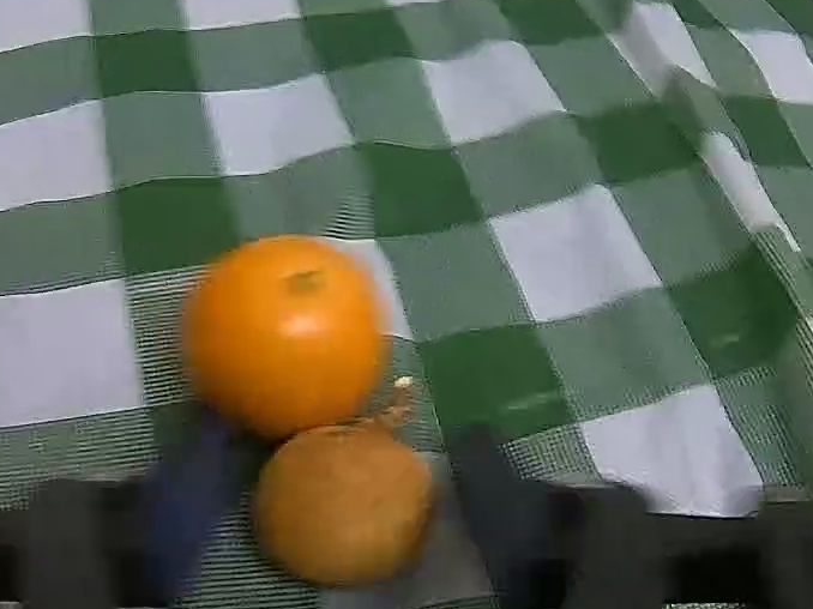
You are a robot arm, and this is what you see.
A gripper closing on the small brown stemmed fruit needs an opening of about 3.1 centimetres.
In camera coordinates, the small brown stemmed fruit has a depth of 13.9 centimetres.
